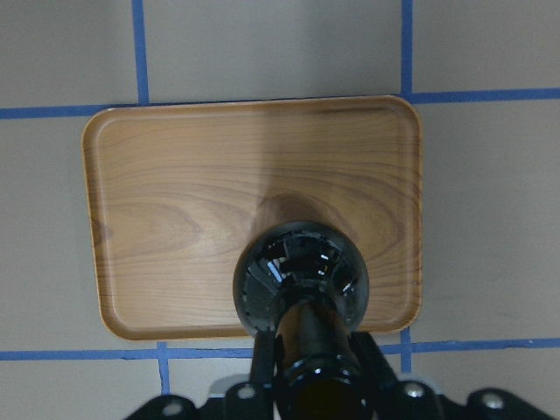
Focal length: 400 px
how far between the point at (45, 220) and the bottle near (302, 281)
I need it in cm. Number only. 31.4
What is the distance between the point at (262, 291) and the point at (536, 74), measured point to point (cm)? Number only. 33.9
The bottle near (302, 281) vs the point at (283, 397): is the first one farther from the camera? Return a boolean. True
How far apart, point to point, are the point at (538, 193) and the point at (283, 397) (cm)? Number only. 36.4
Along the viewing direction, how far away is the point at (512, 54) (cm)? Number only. 36.8
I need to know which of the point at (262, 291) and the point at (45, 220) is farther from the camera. point at (45, 220)
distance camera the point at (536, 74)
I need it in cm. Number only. 37.0
